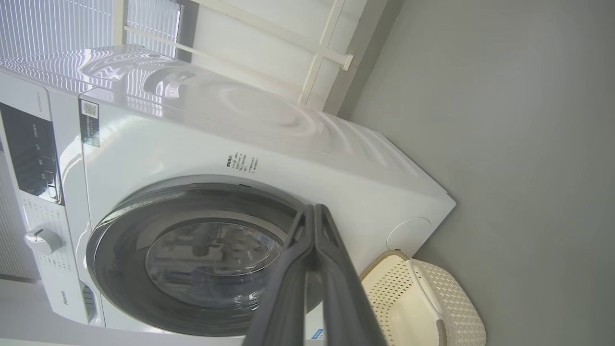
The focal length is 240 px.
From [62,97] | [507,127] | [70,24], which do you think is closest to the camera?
[62,97]

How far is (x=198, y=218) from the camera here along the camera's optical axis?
16.47 inches

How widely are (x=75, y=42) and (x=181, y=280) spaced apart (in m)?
1.293

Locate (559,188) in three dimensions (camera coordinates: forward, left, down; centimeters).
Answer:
(36.2, -41.5, -0.6)

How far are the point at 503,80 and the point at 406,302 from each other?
0.568 metres

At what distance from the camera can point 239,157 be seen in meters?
0.380

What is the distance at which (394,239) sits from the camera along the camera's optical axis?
541mm

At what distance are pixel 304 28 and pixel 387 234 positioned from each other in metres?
1.067

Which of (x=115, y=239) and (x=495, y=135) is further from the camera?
(x=495, y=135)

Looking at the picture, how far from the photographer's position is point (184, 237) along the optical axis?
0.468 meters

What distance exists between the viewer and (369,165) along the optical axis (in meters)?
0.502

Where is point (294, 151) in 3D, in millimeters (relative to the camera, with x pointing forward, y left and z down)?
(412, 19, -72)

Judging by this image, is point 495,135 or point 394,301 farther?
point 394,301

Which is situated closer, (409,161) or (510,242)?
(510,242)

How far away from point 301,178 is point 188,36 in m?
1.093

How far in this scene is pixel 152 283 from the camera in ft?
1.659

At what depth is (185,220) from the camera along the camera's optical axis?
1.375 feet

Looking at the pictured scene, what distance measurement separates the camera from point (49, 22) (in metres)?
0.985

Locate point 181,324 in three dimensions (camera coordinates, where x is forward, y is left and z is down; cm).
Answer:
(57.4, 30.5, 32.6)

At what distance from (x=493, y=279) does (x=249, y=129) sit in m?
0.529

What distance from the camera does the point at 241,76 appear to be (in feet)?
3.899

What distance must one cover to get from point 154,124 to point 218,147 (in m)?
0.092

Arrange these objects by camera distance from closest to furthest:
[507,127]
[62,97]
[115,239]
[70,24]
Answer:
[62,97], [115,239], [507,127], [70,24]
